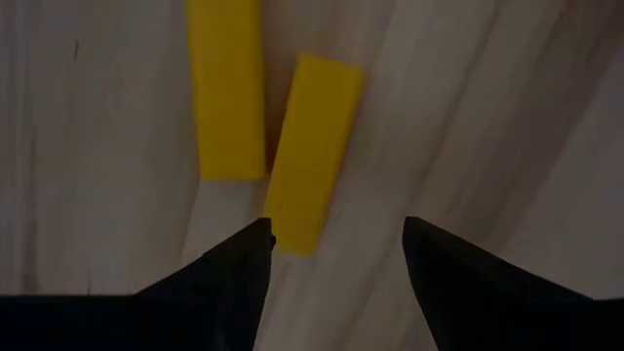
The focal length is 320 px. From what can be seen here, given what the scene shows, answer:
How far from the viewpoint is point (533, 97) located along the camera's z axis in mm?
124

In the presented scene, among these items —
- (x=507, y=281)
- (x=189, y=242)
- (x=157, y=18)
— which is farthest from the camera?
(x=189, y=242)

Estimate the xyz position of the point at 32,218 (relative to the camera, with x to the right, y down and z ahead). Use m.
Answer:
(-0.126, 0.018, 0.140)

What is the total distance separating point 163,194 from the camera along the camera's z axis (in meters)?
0.136

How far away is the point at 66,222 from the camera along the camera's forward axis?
0.460 feet

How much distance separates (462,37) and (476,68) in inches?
0.51

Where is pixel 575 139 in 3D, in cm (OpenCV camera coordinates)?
(10.8, -1.6, 12.8)

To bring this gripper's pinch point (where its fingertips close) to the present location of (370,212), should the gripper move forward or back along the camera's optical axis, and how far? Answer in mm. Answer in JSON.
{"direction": "forward", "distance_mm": 28}

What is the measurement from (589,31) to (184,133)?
0.525ft

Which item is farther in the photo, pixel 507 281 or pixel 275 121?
pixel 275 121

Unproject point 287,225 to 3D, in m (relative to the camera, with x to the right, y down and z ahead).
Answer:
(-0.011, 0.019, 0.125)

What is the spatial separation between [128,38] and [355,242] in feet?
0.403

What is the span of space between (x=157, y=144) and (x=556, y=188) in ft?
0.558

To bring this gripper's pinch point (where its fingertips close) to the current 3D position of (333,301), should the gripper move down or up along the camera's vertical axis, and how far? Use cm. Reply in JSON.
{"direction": "down", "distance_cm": 4.0}

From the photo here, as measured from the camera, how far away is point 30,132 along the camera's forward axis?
128 mm

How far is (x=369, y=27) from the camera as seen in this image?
4.59 inches

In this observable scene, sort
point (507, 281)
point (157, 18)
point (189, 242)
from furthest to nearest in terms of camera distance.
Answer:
point (189, 242) > point (157, 18) > point (507, 281)

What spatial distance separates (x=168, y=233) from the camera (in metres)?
0.141

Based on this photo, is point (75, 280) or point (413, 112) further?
point (75, 280)

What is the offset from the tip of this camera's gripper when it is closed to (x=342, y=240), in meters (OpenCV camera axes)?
(0.003, 0.009, 0.032)

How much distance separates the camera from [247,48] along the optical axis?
0.106 m

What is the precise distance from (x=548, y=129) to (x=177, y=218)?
0.161 m

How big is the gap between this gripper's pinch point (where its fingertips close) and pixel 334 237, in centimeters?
3.3

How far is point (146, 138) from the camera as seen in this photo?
0.129m

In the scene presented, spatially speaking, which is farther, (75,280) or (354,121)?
(75,280)

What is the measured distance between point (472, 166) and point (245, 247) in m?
0.101

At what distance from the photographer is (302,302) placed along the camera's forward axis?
0.498 ft
